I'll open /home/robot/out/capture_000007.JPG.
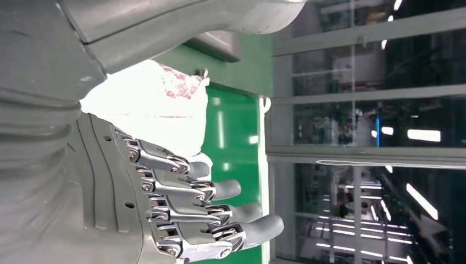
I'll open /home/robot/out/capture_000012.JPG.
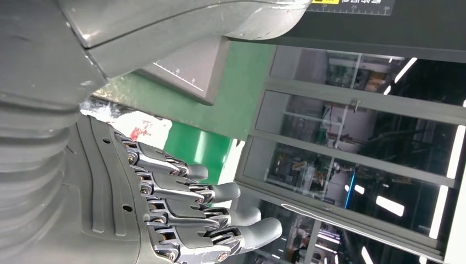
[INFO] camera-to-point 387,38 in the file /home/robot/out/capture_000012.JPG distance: 34.8cm
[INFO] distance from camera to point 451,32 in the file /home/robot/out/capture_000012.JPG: 31.8cm
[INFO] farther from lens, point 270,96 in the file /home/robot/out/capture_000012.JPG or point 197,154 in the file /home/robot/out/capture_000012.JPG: Point 270,96 in the file /home/robot/out/capture_000012.JPG
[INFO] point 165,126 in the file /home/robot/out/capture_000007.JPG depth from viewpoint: 35.1cm
